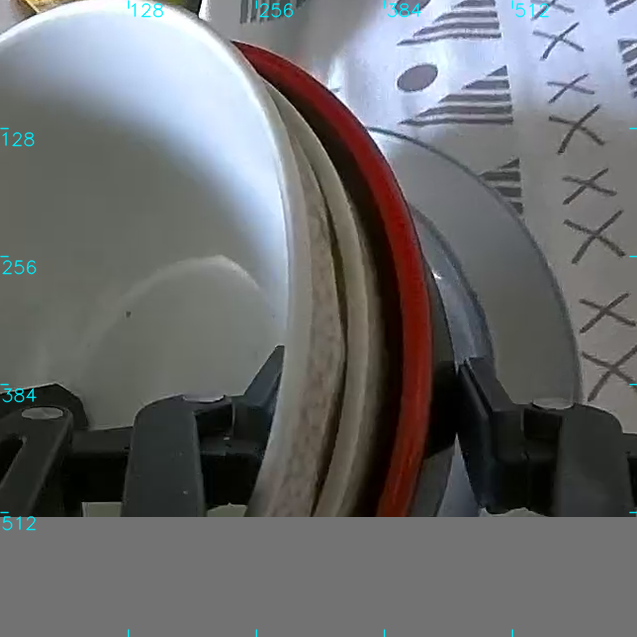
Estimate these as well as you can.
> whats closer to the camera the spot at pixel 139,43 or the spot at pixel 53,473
spot at pixel 53,473
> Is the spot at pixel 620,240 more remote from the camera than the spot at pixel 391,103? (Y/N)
N
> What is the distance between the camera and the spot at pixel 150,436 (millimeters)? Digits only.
88
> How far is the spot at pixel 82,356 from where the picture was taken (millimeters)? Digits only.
190
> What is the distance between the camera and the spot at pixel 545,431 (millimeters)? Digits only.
95
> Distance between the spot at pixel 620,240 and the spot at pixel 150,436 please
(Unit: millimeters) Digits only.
189
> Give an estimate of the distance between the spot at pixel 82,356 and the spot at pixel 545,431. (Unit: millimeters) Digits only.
133
